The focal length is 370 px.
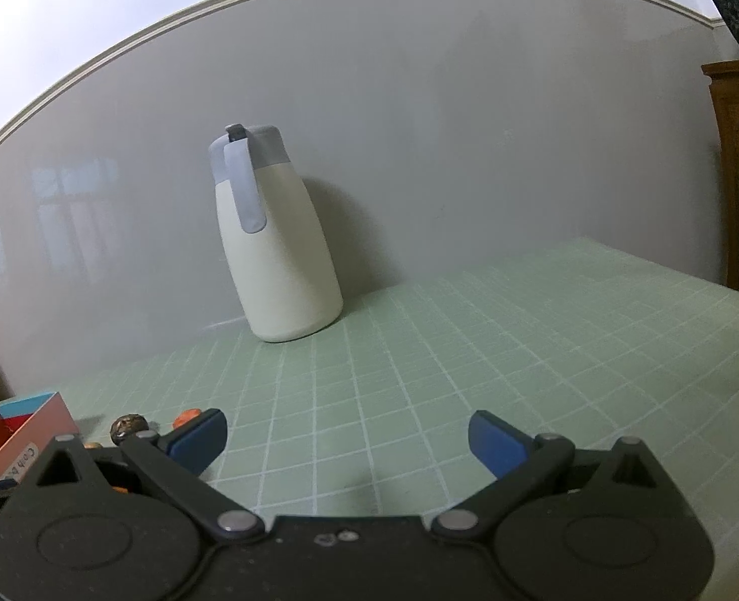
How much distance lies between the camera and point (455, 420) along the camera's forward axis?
0.24 meters

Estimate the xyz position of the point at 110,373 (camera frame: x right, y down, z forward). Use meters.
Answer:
(-0.427, 0.115, 0.503)

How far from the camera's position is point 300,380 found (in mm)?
350

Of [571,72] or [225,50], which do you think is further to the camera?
[571,72]

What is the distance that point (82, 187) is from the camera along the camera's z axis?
48.8 cm

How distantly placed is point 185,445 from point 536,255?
1.876 ft

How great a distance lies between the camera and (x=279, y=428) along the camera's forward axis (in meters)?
0.28

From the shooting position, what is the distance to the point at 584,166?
558 mm

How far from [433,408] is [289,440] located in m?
0.11

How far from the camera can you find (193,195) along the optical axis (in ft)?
1.70

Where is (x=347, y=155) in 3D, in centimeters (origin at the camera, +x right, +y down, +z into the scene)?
(-3.1, -21.6, 52.7)

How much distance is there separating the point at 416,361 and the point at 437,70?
457 millimetres

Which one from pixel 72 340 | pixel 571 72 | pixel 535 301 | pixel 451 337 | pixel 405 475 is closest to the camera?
pixel 405 475

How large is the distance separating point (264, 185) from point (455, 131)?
313 mm

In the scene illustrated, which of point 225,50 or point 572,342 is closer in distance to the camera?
point 572,342

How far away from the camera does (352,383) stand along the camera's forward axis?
32.1 cm

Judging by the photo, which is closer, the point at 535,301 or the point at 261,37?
the point at 535,301

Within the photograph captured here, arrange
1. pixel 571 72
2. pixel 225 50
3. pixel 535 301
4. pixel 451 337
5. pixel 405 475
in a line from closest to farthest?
pixel 405 475 < pixel 451 337 < pixel 535 301 < pixel 225 50 < pixel 571 72

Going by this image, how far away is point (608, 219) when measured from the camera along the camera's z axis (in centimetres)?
58.6

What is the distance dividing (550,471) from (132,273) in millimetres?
645

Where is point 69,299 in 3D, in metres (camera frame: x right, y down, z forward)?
(-0.557, -0.013, 0.533)

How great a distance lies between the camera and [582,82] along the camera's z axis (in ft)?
1.70

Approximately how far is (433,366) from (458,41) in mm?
519
